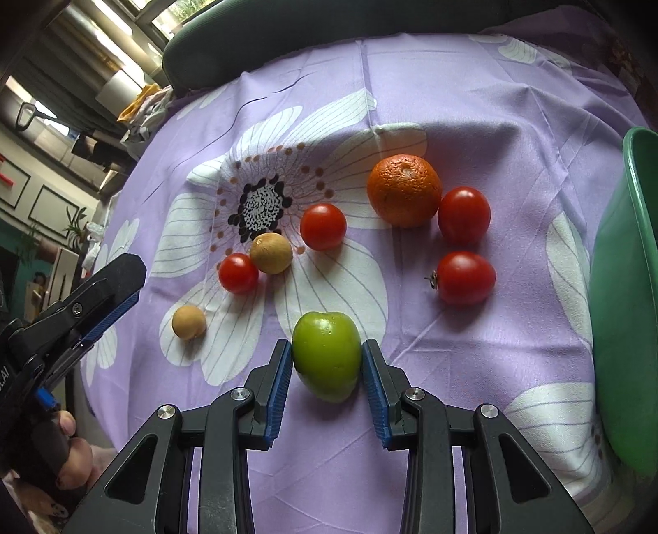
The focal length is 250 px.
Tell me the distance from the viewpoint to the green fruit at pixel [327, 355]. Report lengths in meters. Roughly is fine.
0.11 m.

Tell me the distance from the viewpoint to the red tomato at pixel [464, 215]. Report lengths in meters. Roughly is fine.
0.11 m.

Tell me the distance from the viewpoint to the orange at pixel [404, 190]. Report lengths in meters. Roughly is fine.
0.12 m.

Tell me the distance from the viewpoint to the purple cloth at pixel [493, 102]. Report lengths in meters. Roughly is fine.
0.14 m.

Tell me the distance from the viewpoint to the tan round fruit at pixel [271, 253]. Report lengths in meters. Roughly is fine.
0.15 m.

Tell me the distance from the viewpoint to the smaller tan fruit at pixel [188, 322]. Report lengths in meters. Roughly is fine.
0.16 m.

